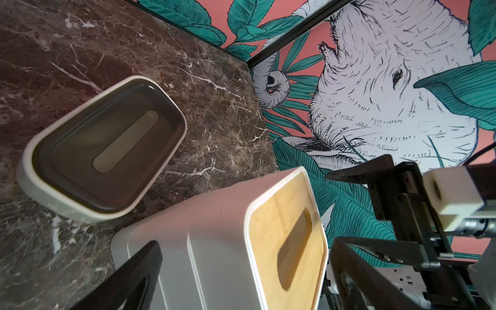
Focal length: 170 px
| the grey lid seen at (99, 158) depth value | 0.21 m |
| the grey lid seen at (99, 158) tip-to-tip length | 0.19 m |
